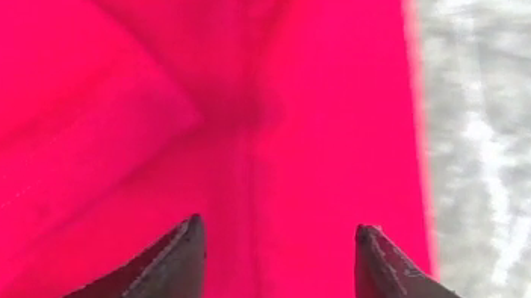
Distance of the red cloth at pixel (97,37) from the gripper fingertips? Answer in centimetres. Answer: 11.3
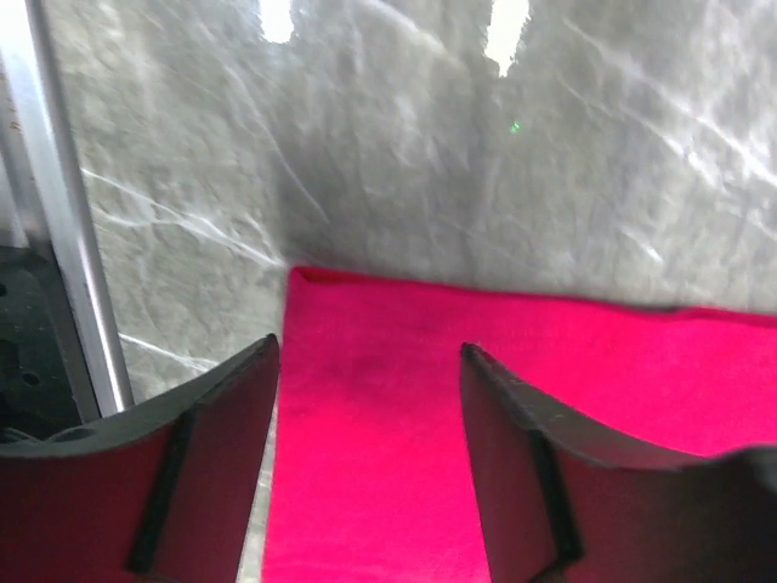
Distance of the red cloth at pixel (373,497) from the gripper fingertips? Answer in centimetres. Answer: 10.5
